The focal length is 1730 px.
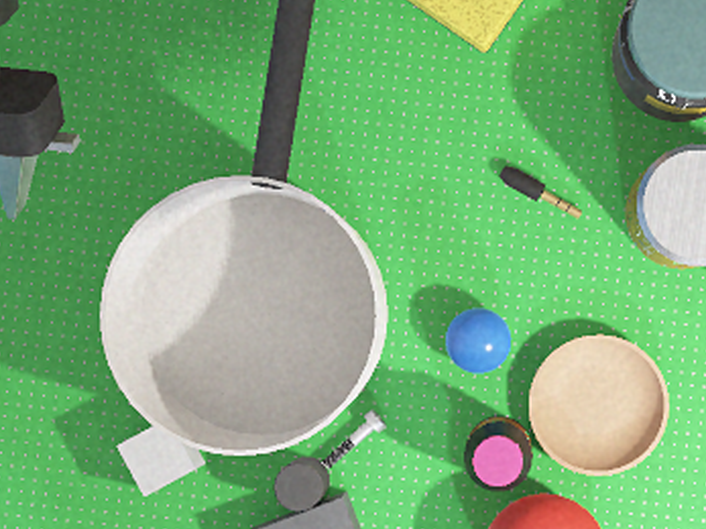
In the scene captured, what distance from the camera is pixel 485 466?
1048mm

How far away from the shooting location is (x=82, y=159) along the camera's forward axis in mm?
1172

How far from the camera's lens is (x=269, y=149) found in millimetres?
1062

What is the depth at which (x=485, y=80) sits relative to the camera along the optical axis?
1.149 meters

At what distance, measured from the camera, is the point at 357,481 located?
1.151 m

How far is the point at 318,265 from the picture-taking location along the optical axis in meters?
1.152

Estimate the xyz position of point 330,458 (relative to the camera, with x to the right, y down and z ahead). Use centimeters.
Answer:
(-1.4, 12.7, 114.2)

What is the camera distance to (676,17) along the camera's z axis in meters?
1.019

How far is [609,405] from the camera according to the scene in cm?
113.3

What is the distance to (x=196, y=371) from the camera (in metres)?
1.158
